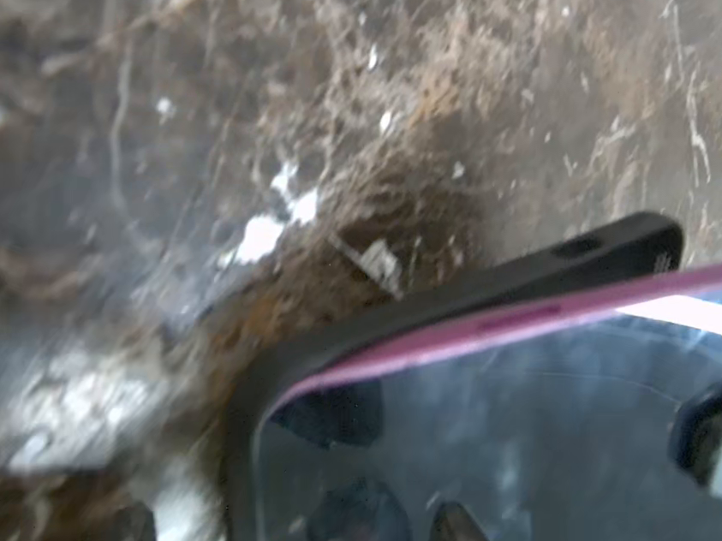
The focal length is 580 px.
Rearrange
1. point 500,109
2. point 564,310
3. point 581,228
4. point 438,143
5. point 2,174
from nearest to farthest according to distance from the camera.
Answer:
point 2,174 → point 564,310 → point 438,143 → point 500,109 → point 581,228

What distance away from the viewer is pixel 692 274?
0.430 feet

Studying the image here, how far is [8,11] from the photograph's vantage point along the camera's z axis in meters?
0.065

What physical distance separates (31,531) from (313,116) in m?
0.080

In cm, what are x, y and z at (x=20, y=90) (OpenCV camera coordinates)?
(-4.5, -2.2, 6.8)

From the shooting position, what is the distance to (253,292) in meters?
0.107

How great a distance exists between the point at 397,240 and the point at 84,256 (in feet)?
0.250

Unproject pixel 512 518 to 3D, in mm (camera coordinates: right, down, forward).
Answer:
(31, 48, 132)

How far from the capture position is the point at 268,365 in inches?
4.14

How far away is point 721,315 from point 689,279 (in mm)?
10

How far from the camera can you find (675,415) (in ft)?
0.457

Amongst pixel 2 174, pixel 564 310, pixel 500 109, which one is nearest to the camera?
pixel 2 174

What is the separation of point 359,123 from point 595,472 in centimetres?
8.7

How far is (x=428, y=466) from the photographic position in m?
0.118

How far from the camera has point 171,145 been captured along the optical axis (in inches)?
3.44

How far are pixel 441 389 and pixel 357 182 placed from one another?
43 millimetres

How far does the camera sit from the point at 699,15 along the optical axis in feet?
0.949

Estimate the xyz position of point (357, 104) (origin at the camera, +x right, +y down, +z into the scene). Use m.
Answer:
(-0.001, -0.033, 0.119)

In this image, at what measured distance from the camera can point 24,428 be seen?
0.079 metres

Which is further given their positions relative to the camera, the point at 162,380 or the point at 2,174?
the point at 162,380

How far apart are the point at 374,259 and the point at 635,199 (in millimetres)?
178

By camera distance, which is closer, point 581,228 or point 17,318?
point 17,318

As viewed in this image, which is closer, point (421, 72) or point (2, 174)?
point (2, 174)
